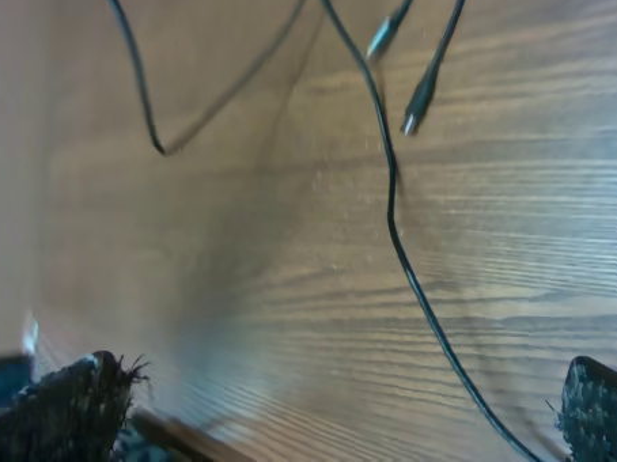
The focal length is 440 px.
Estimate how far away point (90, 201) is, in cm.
68.9
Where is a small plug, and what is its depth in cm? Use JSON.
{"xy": [423, 95], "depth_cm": 31.3}
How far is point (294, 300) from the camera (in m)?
0.384
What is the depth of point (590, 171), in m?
0.244
